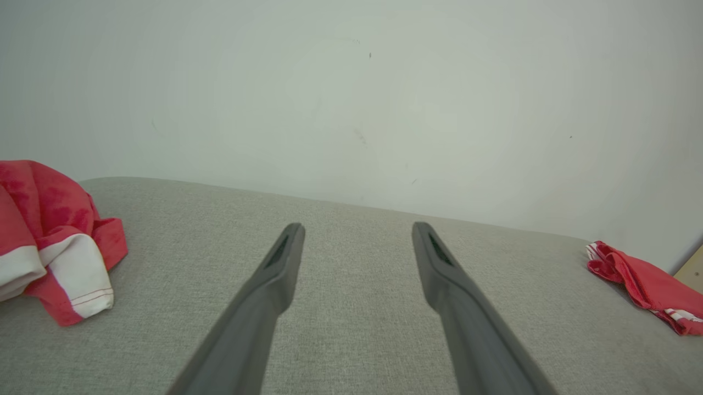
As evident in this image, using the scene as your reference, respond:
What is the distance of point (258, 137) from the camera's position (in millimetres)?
573

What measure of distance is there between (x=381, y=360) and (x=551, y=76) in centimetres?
71.1

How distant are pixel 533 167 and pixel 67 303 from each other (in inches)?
34.15

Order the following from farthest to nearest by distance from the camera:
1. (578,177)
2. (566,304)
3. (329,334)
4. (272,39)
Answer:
(578,177) → (272,39) → (566,304) → (329,334)

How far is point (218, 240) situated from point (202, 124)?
36.0 centimetres

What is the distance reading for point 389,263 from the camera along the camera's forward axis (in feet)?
1.01

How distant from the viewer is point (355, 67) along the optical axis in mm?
541

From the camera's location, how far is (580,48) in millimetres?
584

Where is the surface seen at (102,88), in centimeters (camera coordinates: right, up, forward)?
(-46.4, 19.5, 49.3)

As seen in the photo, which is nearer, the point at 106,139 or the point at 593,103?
the point at 106,139

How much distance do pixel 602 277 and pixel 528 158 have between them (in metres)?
0.36

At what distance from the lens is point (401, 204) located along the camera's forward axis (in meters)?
0.70

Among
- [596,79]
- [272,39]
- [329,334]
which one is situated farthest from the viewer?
[596,79]

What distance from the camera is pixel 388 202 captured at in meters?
0.69

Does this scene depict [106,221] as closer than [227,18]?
Yes

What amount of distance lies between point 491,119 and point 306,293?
0.60m

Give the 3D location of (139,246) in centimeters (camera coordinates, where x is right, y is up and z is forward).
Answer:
(-19.9, -5.2, 25.4)

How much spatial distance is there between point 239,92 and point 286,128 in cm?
11.3

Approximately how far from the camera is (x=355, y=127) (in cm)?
59.4

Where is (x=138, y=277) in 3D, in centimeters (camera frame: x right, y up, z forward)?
(-17.5, -7.2, 22.1)

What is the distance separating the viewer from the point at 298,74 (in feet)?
1.75

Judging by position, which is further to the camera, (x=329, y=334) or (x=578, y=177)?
(x=578, y=177)

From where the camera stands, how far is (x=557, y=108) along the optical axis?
0.64 m
